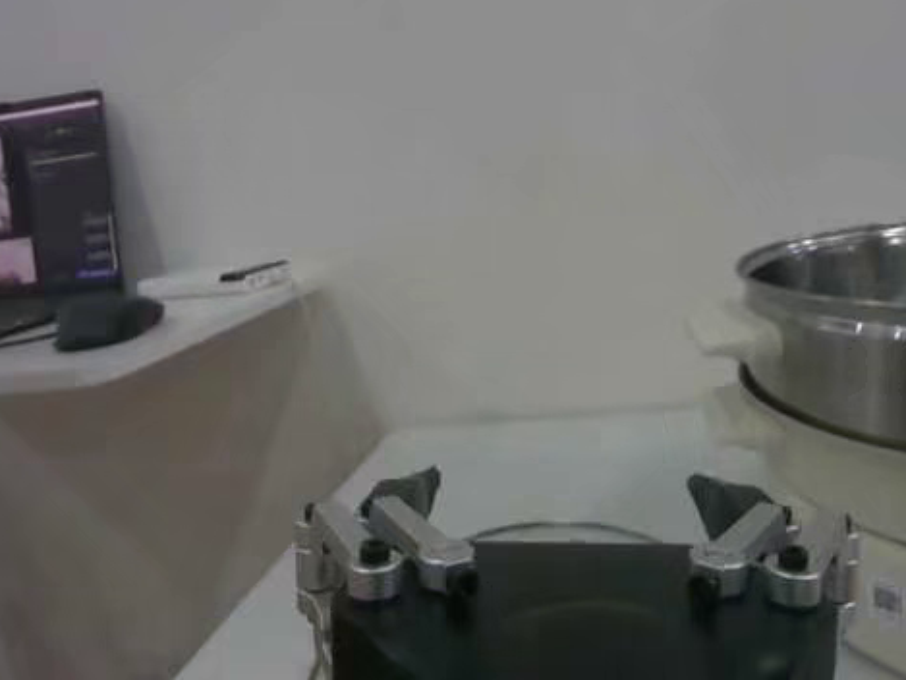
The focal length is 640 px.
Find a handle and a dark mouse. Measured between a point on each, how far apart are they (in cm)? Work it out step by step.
Handle: at (729, 333), depth ~ 38.6 cm
Dark mouse: at (103, 321), depth ~ 53.4 cm
Offset in the image plane ~ 48.6 cm
Depth offset = 53.4 - 38.6 = 14.8 cm
Distance = sqrt(offset in the image plane**2 + depth offset**2) = sqrt(48.6**2 + 14.8**2) = 50.8 cm
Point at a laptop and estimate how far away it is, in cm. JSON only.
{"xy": [18, 199], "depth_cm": 79.7}
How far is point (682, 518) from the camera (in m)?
0.535
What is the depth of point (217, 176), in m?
0.789
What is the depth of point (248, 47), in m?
0.744
